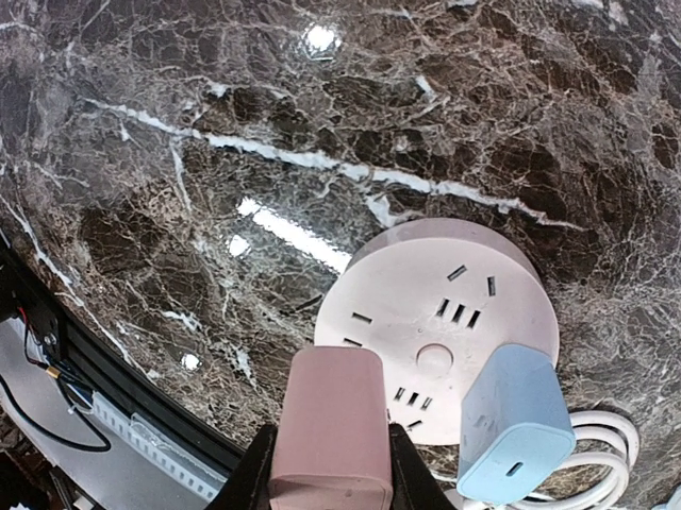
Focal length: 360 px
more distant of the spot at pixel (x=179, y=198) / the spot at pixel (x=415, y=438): spot at pixel (x=179, y=198)
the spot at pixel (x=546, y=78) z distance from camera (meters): 0.11
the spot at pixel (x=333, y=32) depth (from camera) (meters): 0.13
